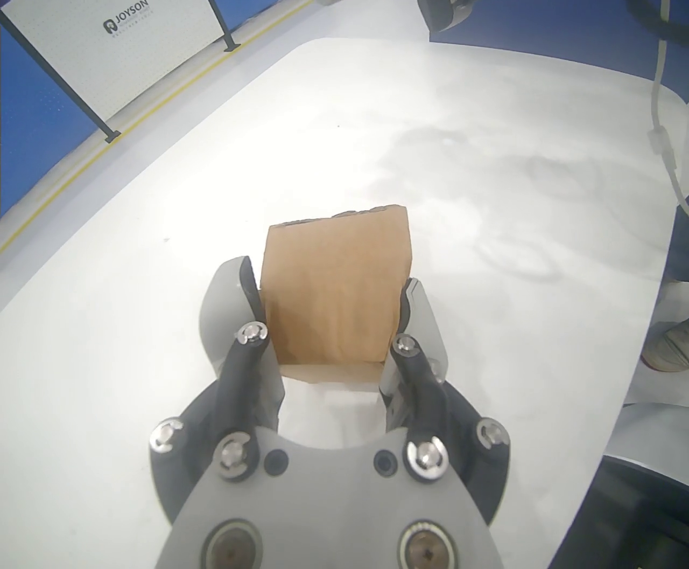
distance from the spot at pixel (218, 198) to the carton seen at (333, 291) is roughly 0.267 meters
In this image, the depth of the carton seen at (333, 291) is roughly 0.125 meters.
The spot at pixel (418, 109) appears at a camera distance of 0.304 meters.
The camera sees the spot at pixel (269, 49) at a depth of 2.248 meters.
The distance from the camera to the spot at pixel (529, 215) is 0.205 meters.
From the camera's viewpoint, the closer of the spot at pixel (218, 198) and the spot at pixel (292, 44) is the spot at pixel (218, 198).
